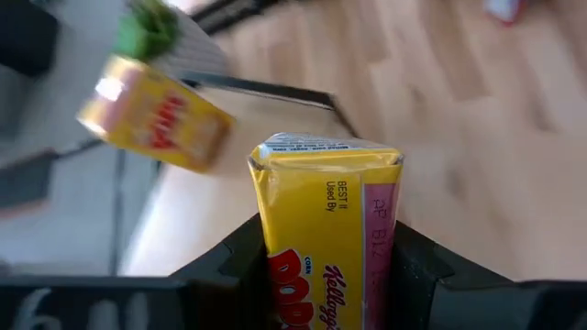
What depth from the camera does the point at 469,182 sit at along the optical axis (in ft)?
1.17

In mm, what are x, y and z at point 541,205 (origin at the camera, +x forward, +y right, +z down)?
(322, 270, 42)

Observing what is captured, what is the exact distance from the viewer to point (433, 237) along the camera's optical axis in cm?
35.9

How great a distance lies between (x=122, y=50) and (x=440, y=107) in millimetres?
483

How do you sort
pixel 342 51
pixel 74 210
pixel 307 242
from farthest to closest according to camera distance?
pixel 74 210 > pixel 342 51 > pixel 307 242

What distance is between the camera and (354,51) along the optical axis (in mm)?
468

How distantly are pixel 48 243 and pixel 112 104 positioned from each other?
2.49 m

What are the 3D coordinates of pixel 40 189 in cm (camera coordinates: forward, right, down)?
(226.1, -195.7, 16.8)

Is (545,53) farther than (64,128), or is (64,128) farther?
(64,128)

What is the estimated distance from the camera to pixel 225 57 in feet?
1.90

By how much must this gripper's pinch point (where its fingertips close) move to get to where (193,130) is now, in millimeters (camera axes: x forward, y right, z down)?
(190, -112, -56)

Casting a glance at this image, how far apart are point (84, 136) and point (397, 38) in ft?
8.03

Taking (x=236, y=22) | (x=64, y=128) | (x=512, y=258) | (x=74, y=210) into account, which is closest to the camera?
(x=512, y=258)

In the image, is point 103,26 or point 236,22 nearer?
point 236,22

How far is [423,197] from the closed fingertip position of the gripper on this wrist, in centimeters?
30.6

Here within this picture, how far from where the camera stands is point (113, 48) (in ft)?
7.50

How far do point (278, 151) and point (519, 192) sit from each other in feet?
1.21

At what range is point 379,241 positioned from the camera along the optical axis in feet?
0.23

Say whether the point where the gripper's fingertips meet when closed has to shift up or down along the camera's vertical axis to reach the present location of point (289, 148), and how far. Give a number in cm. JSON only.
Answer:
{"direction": "up", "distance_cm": 2.4}

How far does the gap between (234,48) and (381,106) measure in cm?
32.3

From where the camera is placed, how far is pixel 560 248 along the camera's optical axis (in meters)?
0.31

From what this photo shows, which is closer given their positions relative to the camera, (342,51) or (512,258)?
(512,258)

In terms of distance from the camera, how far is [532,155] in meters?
0.34

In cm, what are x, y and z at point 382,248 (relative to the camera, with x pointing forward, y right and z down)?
(7.1, 2.1, 2.0)

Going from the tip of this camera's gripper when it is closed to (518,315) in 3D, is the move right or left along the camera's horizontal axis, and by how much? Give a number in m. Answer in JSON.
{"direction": "right", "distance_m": 0.020}

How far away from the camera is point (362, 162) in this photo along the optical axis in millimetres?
68

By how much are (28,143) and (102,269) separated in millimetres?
1534
